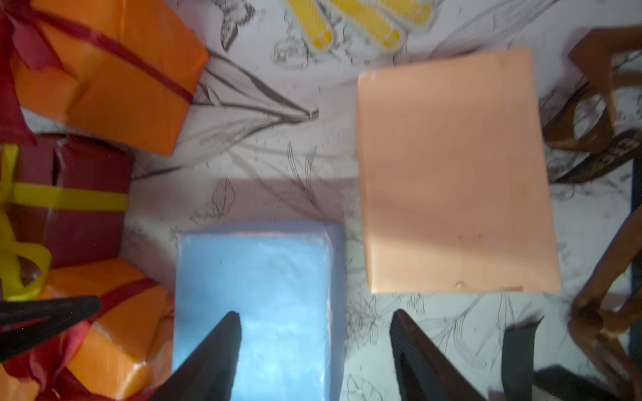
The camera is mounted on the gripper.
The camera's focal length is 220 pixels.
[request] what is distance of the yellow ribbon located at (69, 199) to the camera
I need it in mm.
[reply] About 229 millimetres
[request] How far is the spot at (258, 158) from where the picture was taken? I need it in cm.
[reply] About 26.5 centimetres
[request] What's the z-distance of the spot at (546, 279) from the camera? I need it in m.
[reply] About 0.154 metres
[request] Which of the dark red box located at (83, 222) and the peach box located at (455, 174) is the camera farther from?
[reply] The dark red box
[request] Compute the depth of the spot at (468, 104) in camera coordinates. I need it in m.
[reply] About 0.170 metres
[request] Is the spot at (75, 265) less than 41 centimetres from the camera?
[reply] Yes
